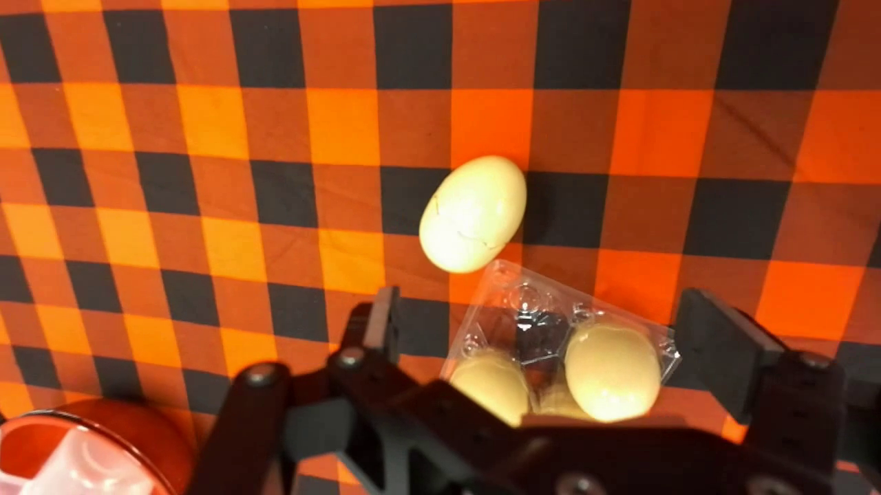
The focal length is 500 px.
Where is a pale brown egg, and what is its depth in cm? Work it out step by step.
Location: (472, 214)
Endpoints: (436, 266), (511, 162)
Span in pixels = √((511 - 436)² + (266 - 162)²) = 128 px
True span ≈ 6.2 cm
Depth = focal length · true span / span in pixels = 500 · 6.2 / 128 = 24.2 cm
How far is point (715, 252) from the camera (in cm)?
25.7
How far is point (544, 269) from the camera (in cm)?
28.2
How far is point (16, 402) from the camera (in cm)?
44.2
